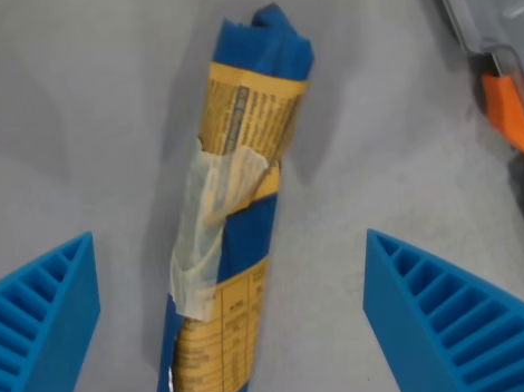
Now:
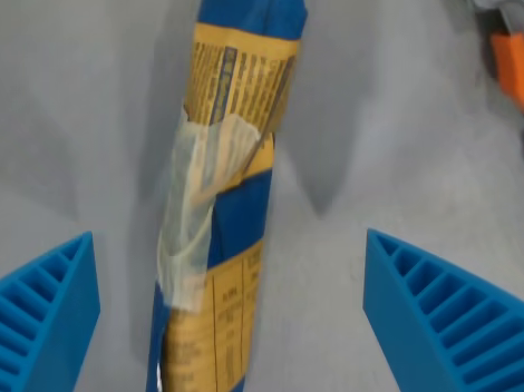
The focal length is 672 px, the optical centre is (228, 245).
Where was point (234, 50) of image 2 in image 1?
[247, 89]
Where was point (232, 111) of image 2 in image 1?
[243, 143]
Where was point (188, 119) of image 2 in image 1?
[203, 149]
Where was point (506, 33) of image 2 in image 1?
[496, 75]
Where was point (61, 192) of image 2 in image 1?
[83, 207]
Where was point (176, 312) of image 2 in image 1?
[187, 321]
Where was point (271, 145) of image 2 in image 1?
[277, 172]
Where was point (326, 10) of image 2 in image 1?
[330, 48]
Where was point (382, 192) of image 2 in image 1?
[379, 213]
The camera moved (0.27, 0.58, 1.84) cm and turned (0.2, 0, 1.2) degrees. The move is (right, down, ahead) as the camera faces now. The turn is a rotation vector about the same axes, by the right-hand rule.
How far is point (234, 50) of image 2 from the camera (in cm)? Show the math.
Match in image 1: (247, 89)
Lens distortion: small
Without the rotation = (247, 89) rotated by (-0.2, 0, -1.2) degrees = (244, 91)
Shift in y = 91 - 50 = 41 px
Pixels from centre = 91 - 245 = -154 px
Depth = (focal length × move down - pixels from centre × move ahead) / shift = (672 × 0.58 - (-154) × 1.84) / 41 = (389.76 - (-283.36)) / 41 = 673.12 / 41 = 16.4 cm
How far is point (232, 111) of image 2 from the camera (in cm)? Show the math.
Match in image 1: (243, 143)
Lens distortion: small
Without the rotation = (243, 143) rotated by (-0.2, 0, -1.2) degrees = (241, 145)
Shift in y = 145 - 111 = 34 px
Pixels from centre = 145 - 245 = -100 px
Depth = (focal length × move down - pixels from centre × move ahead) / shift = (672 × 0.58 - (-100) × 1.84) / 34 = (389.76 - (-184)) / 34 = 573.76 / 34 = 16.9 cm
